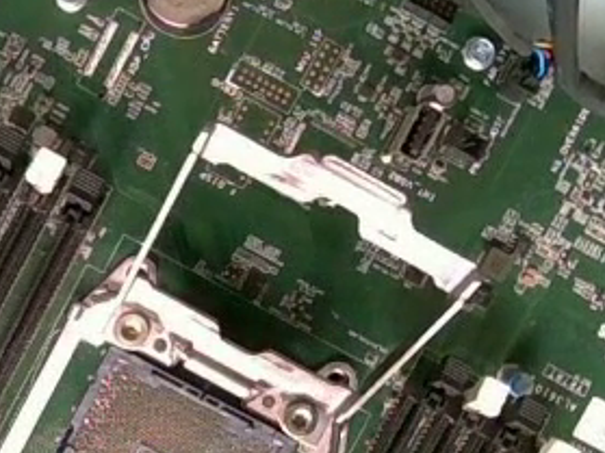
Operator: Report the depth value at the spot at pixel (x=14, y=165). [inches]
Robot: Roughly 7.7 inches.
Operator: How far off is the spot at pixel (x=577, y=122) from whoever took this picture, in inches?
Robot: Roughly 8.8 inches.
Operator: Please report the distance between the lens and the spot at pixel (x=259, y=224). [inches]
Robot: Roughly 8.3 inches.
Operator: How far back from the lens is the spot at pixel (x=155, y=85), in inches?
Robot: Roughly 8.2 inches.
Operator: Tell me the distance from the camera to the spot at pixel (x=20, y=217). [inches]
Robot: Roughly 7.9 inches.
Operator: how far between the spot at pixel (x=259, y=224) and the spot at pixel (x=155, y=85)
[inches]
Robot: Roughly 1.7 inches.
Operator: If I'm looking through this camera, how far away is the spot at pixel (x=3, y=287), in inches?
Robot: Roughly 7.9 inches.
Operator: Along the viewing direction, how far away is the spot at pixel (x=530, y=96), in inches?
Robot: Roughly 8.7 inches.
